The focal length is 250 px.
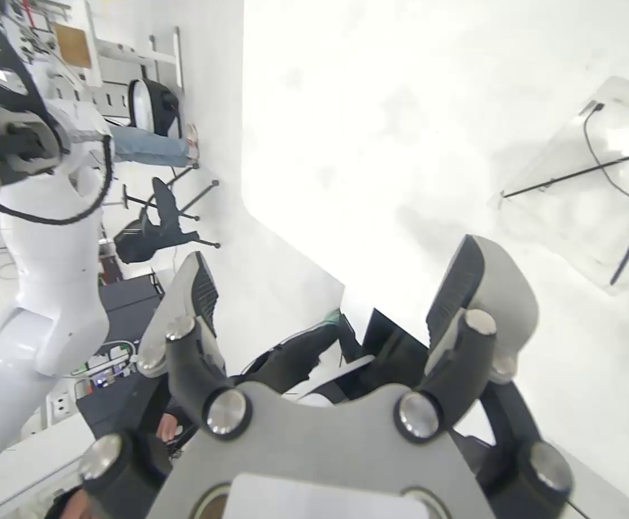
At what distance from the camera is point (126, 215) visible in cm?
402.4

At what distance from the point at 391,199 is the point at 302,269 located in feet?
4.38

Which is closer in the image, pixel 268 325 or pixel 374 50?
pixel 374 50

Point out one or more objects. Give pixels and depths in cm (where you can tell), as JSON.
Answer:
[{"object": "zip ties", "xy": [579, 174]}, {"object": "clear plastic tray", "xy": [562, 143]}, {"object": "white table", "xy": [393, 70], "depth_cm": 23.4}]

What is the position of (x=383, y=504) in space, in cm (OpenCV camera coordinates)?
(1.3, 4.6, 5.2)

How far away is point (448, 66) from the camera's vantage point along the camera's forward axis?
0.653ft

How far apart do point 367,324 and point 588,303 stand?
2.113ft

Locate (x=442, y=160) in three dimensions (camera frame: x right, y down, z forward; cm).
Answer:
(12.3, -9.6, 22.6)

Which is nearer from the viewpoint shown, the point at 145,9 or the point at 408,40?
the point at 408,40

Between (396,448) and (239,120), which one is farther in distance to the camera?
(239,120)

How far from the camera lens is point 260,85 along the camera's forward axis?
0.40 metres

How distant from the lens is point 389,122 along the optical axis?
0.831ft

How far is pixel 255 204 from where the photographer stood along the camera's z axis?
0.52 meters

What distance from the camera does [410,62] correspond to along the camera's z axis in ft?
0.72

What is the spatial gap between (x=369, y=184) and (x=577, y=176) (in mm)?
179

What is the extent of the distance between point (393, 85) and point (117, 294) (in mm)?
4620

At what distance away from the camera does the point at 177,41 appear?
199.2 cm

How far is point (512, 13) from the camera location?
6.34 inches
